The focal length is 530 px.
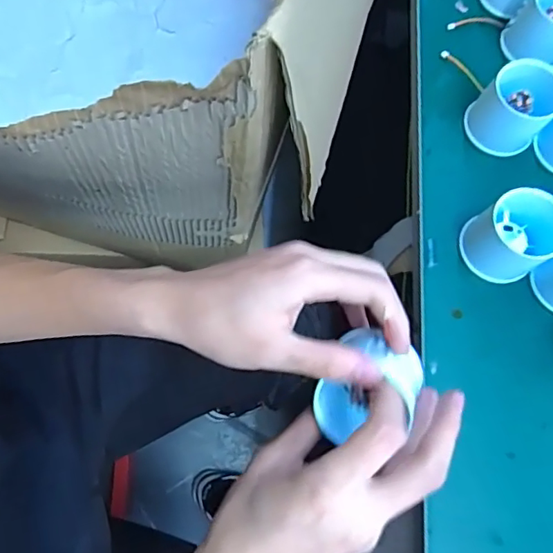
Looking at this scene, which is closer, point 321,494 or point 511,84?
point 321,494

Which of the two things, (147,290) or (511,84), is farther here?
(511,84)

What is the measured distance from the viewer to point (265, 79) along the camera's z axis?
11.30 inches

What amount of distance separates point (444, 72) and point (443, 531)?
1.169 ft

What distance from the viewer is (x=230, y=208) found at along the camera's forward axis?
44.4 centimetres

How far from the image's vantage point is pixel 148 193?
0.433m

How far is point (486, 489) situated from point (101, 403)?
356 mm

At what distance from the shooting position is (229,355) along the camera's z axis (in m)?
0.282

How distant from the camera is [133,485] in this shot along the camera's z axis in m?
0.943

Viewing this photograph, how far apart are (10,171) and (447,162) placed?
369mm

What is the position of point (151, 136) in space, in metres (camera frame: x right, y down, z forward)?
(-0.085, -0.095, 0.349)

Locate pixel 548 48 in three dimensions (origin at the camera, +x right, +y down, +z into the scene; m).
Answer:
(0.219, -0.186, 0.453)

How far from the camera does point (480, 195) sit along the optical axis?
0.438 meters

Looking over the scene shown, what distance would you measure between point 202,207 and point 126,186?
67mm

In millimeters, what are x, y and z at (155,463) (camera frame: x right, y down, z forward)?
(-224, 342, 958)

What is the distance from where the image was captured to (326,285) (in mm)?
281

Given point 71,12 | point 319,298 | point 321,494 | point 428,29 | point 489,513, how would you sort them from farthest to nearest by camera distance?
point 71,12, point 428,29, point 489,513, point 319,298, point 321,494

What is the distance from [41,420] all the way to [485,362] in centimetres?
35.9

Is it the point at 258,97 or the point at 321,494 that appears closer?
the point at 321,494

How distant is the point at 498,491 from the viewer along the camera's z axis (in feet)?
1.218

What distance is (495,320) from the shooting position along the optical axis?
1.344 feet

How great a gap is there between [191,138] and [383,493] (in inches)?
9.38

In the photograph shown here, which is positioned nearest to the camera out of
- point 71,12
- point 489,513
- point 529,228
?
point 489,513
